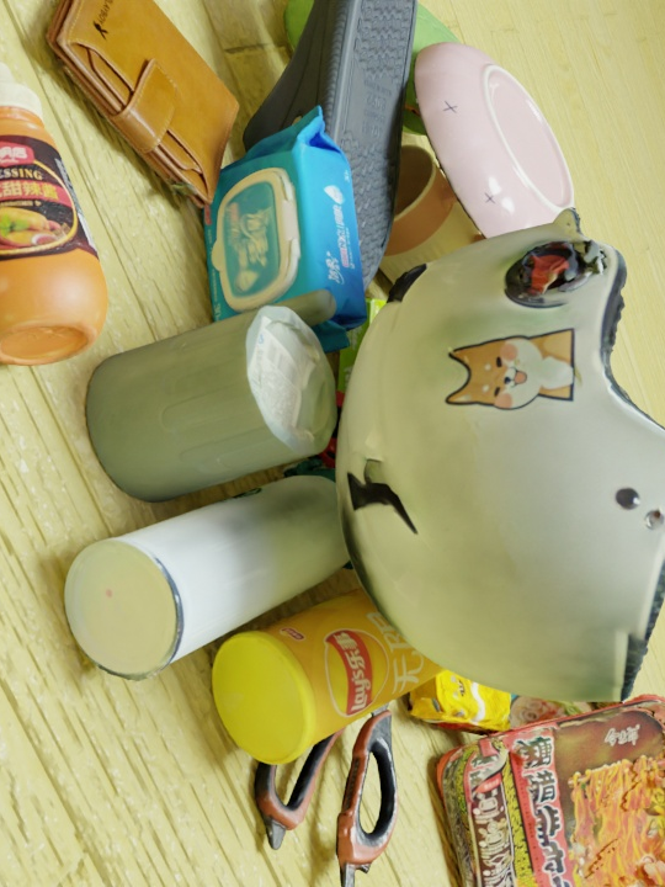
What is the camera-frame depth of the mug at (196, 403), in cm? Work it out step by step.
Edge pixels: (92, 446), (332, 368)
True size across the line of sight: about 13.4 cm
Apparent size = sqrt((332 - 92)^2 + (446 - 368)^2) = 252 px
Focal length: about 1130 px
Depth = focal length * true size / apparent size = 1130 * 13.4 / 252 = 60.1 cm
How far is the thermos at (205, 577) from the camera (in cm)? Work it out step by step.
Edge pixels: (69, 628), (342, 534)
True size across the line of sight: about 15.8 cm
Apparent size = sqrt((342 - 69)^2 + (628 - 534)^2) = 289 px
Depth = focal length * true size / apparent size = 1130 * 15.8 / 289 = 61.8 cm
